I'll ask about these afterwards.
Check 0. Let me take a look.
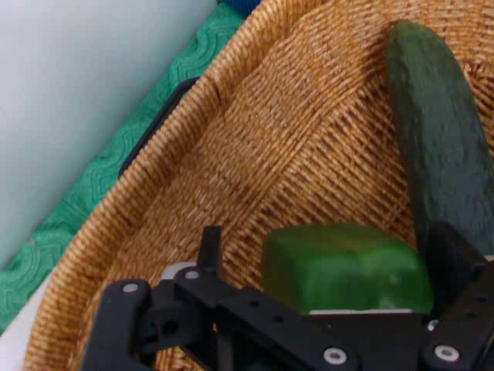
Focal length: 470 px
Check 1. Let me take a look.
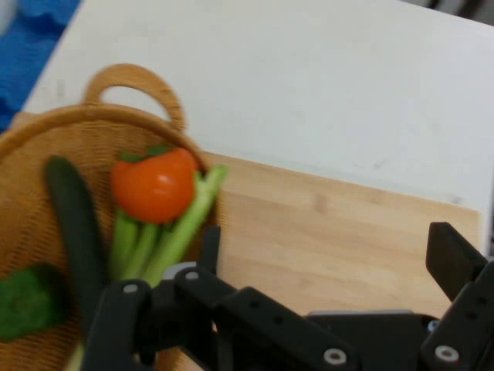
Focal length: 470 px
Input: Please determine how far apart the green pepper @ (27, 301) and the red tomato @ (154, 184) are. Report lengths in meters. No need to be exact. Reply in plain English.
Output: Around 0.15 meters.
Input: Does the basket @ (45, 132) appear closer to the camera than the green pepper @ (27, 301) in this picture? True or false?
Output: False
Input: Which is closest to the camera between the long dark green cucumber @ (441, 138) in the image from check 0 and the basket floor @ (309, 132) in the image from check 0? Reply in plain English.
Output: Should be the long dark green cucumber.
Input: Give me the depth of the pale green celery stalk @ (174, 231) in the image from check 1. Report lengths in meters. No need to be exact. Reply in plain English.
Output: I'd say 0.47 meters.
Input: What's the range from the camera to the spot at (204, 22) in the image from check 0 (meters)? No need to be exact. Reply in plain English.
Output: Approximately 0.55 meters.
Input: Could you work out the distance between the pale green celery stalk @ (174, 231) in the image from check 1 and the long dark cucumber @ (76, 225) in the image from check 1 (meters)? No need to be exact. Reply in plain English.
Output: I get 0.09 meters.
